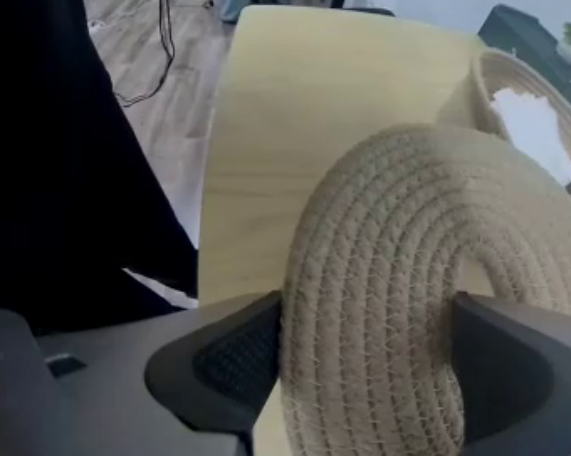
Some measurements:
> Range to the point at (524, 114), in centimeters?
16.0 cm
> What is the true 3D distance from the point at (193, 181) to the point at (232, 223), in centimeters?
95.3 cm
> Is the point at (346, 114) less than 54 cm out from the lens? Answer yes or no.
yes
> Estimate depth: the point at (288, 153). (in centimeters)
22.9 cm
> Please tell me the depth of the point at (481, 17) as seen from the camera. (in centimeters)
39.3 cm
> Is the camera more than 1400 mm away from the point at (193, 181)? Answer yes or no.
no
